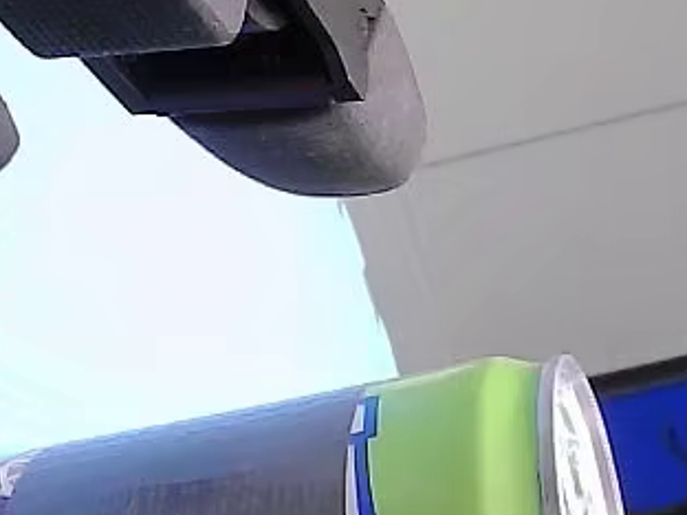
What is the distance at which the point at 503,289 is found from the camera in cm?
258.1

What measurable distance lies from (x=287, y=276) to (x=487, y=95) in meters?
1.941

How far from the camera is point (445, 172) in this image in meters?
2.529

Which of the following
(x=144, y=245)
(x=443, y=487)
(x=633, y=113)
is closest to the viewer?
(x=443, y=487)

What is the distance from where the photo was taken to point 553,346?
2.600 meters

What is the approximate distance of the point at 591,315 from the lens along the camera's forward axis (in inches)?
101.06

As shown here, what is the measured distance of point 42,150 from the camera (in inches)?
15.22

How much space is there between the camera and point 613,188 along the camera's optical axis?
2.480 m

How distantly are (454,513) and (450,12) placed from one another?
2.310m

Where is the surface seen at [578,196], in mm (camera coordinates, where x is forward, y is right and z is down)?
(2498, 400, -101)

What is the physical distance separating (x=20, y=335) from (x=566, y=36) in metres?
2.140

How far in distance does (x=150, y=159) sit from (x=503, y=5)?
79.29 inches

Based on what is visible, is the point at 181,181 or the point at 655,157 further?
the point at 655,157

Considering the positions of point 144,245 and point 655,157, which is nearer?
point 144,245

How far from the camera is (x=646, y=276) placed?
8.277ft

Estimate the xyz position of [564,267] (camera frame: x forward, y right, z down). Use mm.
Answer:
(2545, 383, 18)

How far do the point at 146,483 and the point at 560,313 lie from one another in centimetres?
242.2

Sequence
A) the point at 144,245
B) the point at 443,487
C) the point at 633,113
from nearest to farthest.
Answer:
the point at 443,487 < the point at 144,245 < the point at 633,113

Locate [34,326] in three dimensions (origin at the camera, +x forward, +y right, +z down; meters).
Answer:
(0.361, -0.075, 0.017)

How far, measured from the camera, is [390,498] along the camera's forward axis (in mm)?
174

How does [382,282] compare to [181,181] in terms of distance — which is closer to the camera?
[181,181]

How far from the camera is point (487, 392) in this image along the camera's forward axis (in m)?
0.182

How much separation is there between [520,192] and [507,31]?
277 millimetres
